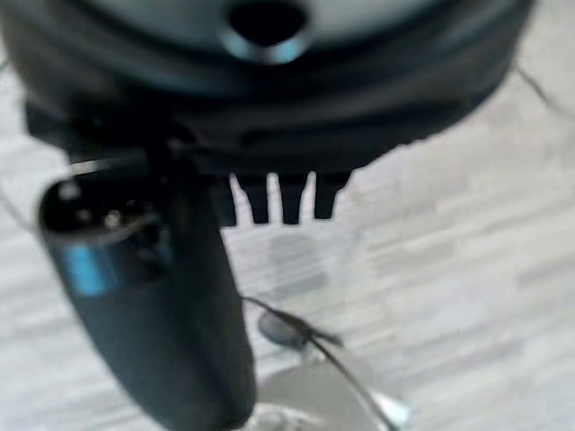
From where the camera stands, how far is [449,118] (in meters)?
0.064

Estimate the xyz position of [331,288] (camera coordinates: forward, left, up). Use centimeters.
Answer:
(62.6, -10.4, -14.8)

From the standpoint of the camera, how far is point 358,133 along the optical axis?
6.3 centimetres

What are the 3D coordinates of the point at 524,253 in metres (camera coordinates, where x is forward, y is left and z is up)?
(0.658, -0.577, -0.070)

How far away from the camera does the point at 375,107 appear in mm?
57

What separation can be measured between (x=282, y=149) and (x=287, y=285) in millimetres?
580

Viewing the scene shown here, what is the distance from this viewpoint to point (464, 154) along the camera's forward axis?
0.655 meters

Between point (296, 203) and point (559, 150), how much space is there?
87.2 cm

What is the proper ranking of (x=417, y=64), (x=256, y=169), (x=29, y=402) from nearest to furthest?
(x=417, y=64)
(x=256, y=169)
(x=29, y=402)

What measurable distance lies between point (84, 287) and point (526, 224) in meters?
0.865

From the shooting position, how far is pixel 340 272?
24.72 inches

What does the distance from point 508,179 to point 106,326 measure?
839mm

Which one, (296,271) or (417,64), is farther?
(296,271)

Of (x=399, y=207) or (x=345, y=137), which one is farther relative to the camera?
(x=399, y=207)

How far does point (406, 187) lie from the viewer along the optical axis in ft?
2.118

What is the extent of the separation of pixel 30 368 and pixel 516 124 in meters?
1.286

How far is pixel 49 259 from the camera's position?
0.200ft

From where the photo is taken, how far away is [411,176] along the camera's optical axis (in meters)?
0.647

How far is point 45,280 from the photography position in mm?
626

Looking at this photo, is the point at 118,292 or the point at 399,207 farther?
the point at 399,207

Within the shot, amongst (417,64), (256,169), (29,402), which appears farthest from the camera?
(29,402)

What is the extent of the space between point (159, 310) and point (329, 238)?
1.897 feet

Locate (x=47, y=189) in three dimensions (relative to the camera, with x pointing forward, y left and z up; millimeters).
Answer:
(62, 55, 8)
